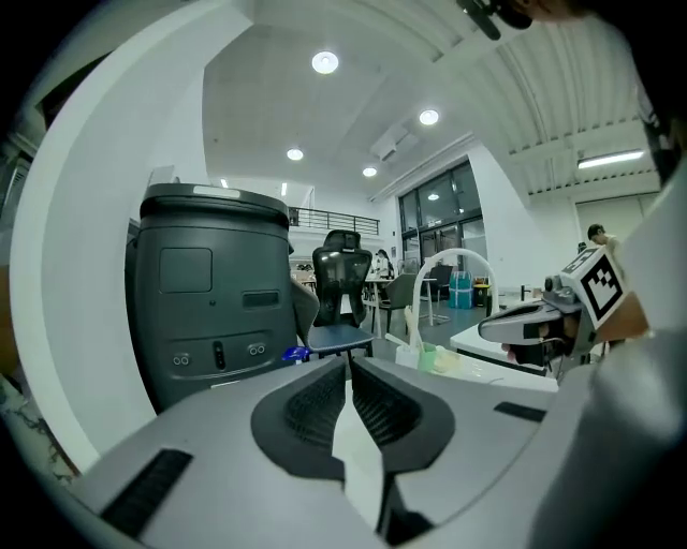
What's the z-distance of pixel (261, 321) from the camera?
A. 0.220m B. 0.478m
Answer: B
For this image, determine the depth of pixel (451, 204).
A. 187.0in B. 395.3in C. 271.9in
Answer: A
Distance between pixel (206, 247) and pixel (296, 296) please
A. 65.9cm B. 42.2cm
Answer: B
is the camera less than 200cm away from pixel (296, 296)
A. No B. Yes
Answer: B
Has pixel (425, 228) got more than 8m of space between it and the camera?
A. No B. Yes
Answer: A
